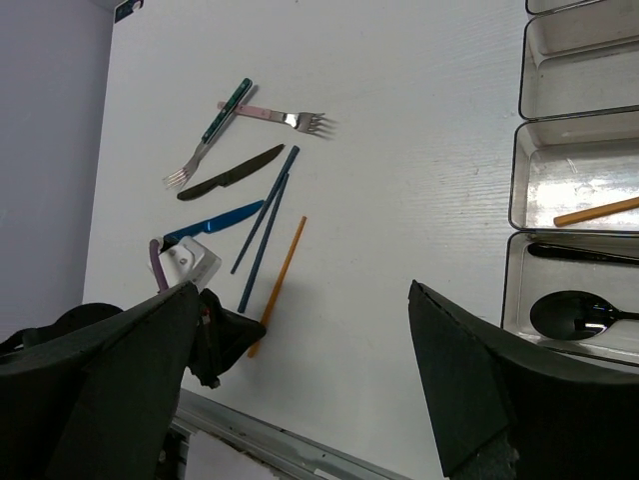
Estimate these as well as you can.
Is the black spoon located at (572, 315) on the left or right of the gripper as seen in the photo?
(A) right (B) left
A
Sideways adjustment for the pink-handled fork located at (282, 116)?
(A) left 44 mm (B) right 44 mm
A
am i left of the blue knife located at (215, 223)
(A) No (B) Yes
A
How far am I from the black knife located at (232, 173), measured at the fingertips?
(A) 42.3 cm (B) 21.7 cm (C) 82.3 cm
A
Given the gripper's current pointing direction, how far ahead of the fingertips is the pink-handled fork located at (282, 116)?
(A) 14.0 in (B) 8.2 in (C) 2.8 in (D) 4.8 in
A
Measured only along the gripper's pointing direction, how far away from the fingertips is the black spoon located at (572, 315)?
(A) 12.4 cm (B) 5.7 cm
B
